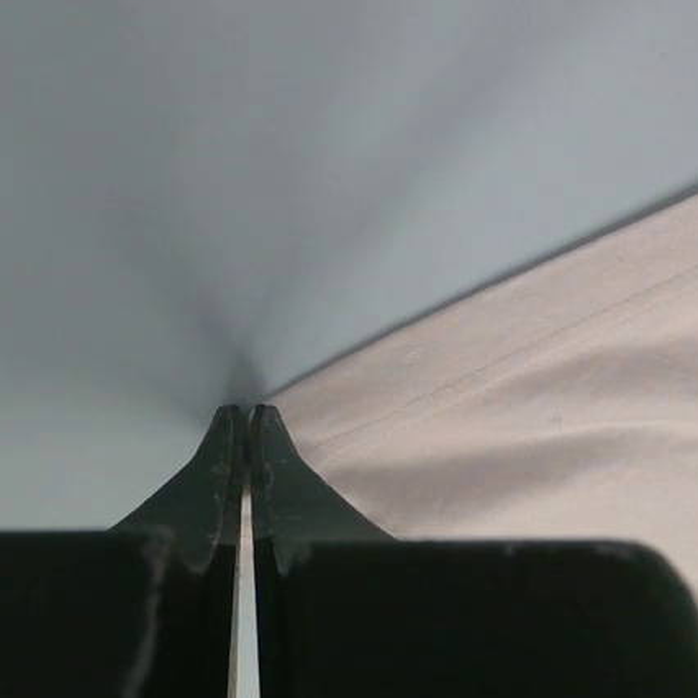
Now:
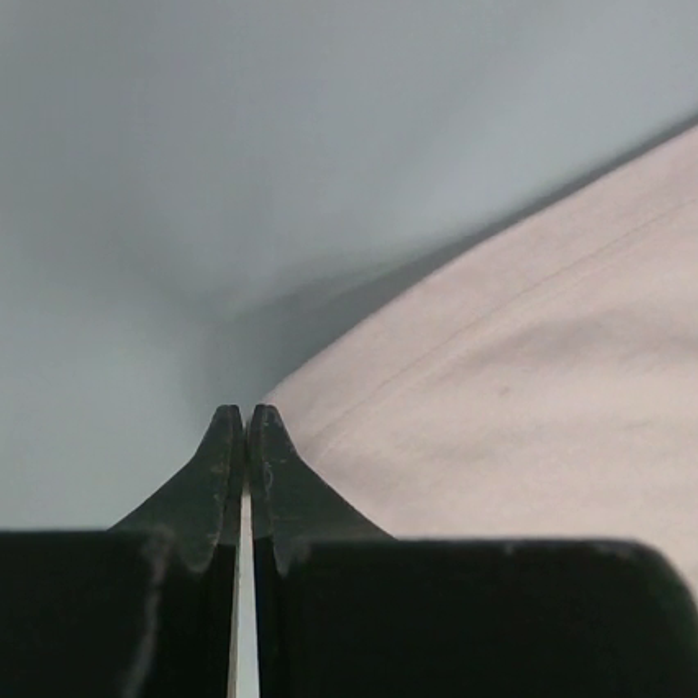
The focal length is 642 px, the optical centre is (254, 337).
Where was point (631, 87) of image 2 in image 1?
[683, 128]
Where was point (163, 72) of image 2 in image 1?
[156, 81]
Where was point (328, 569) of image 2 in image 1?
on the gripper
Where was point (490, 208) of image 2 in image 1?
[516, 253]
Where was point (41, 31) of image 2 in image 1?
[6, 21]
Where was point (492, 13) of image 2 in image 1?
[544, 36]
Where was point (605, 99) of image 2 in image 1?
[653, 139]
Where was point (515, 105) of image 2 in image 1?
[556, 142]
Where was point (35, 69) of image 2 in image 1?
out of view
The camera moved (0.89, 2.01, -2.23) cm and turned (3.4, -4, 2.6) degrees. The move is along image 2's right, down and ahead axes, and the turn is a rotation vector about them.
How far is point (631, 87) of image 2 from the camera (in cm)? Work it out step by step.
In image 1: (683, 128)
Lens distortion: small
Without the rotation = (683, 128) rotated by (-3.4, 4, -2.6) degrees = (732, 139)
Disparity in x = 732 - 631 = 101 px
Pixels from centre = 732 - 254 = 478 px
Depth = (focal length * move right - pixels from centre * move ahead) / disparity = (642 * 0.89 - 478 * (-2.23)) / 101 = (571.38 - (-1065.94)) / 101 = 1637.32 / 101 = 16.2 cm
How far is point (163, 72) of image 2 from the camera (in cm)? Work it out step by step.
In image 1: (156, 81)
Lens distortion: small
Without the rotation = (156, 81) rotated by (-3.4, 4, -2.6) degrees = (193, 130)
Disparity in y = 130 - 72 = 58 px
Pixels from centre = 130 - 337 = -207 px
Depth = (focal length * move down - pixels from centre * move ahead) / disparity = (642 * 2.01 - (-207) * (-2.23)) / 58 = (1290.42 - 461.61) / 58 = 828.81 / 58 = 14.3 cm
